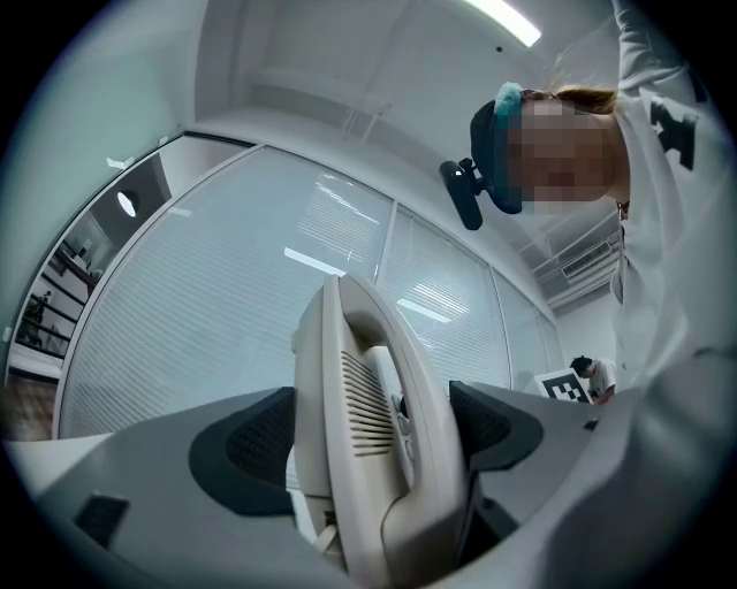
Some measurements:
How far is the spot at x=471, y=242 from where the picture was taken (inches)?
roughly 56.0 inches
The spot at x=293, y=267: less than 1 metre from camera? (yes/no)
yes
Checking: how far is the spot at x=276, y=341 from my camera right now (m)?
roughly 0.508 metres
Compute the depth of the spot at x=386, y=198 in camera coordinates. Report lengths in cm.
roughly 114.6 centimetres
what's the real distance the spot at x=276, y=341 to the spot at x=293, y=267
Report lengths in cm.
roughly 28.8 centimetres
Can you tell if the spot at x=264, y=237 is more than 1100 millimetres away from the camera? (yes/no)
no
